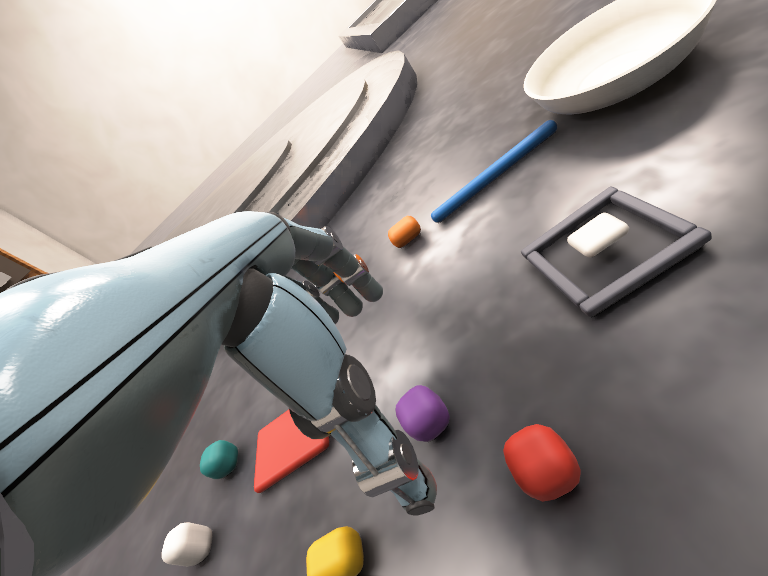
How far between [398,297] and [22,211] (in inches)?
179.03

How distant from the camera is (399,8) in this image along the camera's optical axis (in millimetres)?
1023

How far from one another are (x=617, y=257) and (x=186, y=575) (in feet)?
1.28

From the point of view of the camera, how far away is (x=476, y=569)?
0.17 meters

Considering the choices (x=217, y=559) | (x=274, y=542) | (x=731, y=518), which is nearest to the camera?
(x=731, y=518)

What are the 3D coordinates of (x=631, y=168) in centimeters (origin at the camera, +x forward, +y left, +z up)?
(24.8, -17.4, 8.4)

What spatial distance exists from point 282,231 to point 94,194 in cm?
426.3

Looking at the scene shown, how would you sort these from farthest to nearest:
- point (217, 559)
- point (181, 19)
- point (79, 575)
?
point (181, 19)
point (79, 575)
point (217, 559)

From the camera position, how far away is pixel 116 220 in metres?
3.50

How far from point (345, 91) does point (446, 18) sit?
32.1 centimetres

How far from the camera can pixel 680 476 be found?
5.61 inches

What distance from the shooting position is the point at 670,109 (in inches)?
10.15

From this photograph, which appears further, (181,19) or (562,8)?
(181,19)

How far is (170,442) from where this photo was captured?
0.213ft

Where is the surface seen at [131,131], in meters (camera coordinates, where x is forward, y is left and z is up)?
(3.111, 2.231, 1.383)

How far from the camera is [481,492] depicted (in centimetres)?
18.4

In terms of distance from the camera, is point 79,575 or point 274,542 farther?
point 79,575

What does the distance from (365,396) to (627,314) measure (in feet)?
0.52

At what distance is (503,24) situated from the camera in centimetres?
57.7

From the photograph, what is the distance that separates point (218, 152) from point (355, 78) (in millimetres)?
3083

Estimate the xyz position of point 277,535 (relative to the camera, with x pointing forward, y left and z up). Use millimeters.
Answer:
(248, 75, -174)

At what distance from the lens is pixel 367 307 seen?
0.34 meters

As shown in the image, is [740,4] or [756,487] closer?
[756,487]
